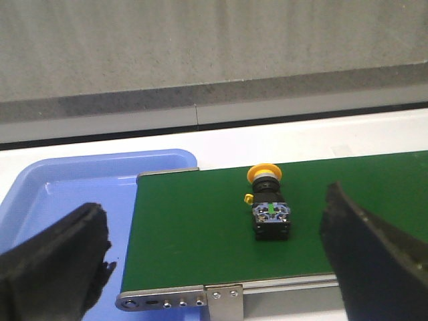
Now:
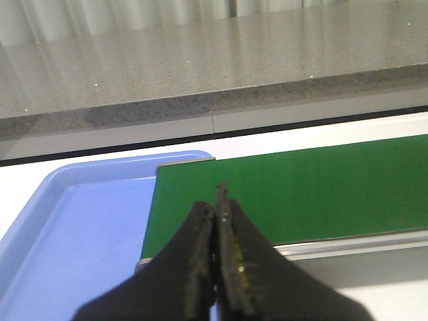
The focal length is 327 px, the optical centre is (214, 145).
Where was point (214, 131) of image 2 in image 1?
[197, 122]
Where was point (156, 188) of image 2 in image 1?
[137, 202]
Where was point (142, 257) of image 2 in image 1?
[122, 290]
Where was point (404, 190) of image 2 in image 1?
[386, 219]
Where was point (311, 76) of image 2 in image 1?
[301, 71]
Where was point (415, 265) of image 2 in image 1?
hidden
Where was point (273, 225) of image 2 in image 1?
[256, 255]
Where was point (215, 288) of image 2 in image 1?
out of view
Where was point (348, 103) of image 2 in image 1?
[336, 100]
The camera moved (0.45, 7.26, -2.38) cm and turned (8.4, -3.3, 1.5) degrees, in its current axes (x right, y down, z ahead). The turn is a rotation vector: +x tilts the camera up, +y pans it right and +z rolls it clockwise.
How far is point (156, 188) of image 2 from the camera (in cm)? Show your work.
In image 1: (137, 202)
Lens distortion: small
Without the rotation = (137, 202) rotated by (-8.4, 3.3, -1.5) degrees = (156, 254)
Shift in y = 254 - 188 = 66 px
Pixels from centre = 254 - 145 = 109 px
Depth = (focal length * move down - pixels from centre * move ahead) / shift = (327 * 7.26 - 109 * (-2.38)) / 66 = (2374.02 - (-259.42)) / 66 = 2633.44 / 66 = 39.9 cm
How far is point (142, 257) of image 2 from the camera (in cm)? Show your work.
In image 1: (122, 290)
Lens distortion: small
Without the rotation = (122, 290) rotated by (-8.4, 3.3, -1.5) degrees = (140, 351)
Shift in y = 351 - 257 = 94 px
Pixels from centre = 351 - 145 = 206 px
Depth = (focal length * move down - pixels from centre * move ahead) / shift = (327 * 7.26 - 206 * (-2.38)) / 94 = (2374.02 - (-490.28)) / 94 = 2864.3 / 94 = 30.5 cm
